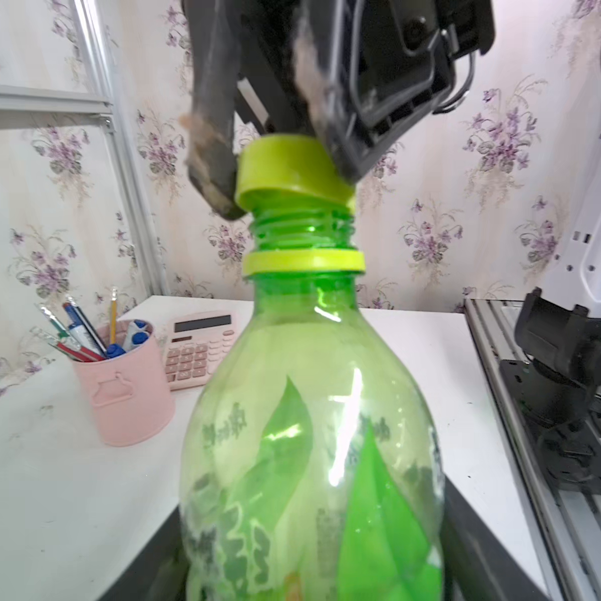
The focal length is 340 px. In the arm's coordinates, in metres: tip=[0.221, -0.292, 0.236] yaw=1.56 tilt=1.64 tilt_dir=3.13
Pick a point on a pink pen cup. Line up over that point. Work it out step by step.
Pink pen cup: pixel (124, 382)
Going straight down, the gripper lands at: (324, 487)
Gap right in the image ≈ -0.233 m
Gap up in the image ≈ 0.245 m
Image right, in the arm's axes = (cos(yaw), sin(yaw)) = (cos(1.56), sin(1.56)) = (0.011, 1.000)
Image up, in the arm's axes = (-sin(yaw), cos(yaw)) = (-1.000, 0.011)
Move = gap right · image right + gap up · image up = -0.233 · (0.011, 1.000) + 0.245 · (-1.000, 0.011) = (-0.248, -0.230) m
New position = tip + move = (0.221, -0.292) + (-0.248, -0.230) = (-0.027, -0.522) m
Length of the move = √((-0.248)² + (-0.230)²) = 0.338 m
Lined up to begin with (within 0.02 m)? 0.338 ≥ 0.02, so no
